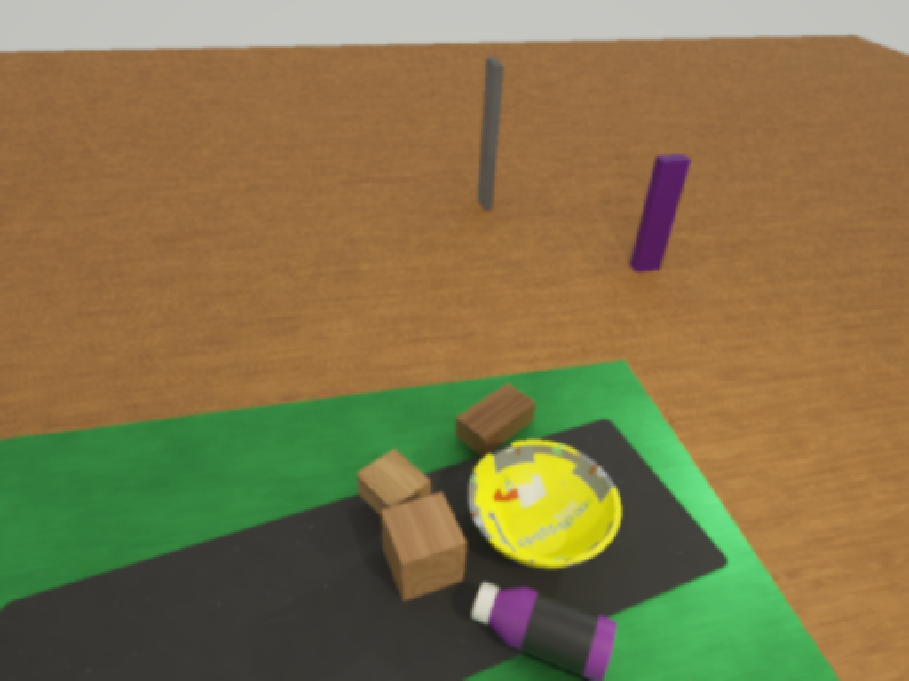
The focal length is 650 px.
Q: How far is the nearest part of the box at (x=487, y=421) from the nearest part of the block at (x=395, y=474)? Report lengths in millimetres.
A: 80
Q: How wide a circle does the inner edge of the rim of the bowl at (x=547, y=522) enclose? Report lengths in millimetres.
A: 132
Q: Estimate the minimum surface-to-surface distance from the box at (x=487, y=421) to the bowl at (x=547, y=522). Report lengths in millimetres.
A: 41
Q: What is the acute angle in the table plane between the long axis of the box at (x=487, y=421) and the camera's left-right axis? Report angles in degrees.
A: 44
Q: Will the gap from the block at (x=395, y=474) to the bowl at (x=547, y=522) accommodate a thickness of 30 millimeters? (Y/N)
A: Y
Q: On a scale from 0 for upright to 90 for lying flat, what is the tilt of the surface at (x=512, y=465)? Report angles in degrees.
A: 34
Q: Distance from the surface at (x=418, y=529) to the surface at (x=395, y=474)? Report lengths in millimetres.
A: 91
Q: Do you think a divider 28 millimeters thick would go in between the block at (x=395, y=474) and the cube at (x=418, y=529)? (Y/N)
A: N
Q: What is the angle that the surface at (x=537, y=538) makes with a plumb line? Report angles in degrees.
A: 90
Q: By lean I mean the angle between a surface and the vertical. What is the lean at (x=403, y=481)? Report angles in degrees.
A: 90
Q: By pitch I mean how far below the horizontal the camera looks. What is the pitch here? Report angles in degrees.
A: 38
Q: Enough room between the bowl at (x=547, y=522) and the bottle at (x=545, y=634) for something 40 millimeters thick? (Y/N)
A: N
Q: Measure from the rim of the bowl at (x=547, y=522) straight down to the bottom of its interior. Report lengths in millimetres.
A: 50
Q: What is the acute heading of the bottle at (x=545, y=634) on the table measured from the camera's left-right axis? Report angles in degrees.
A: 22
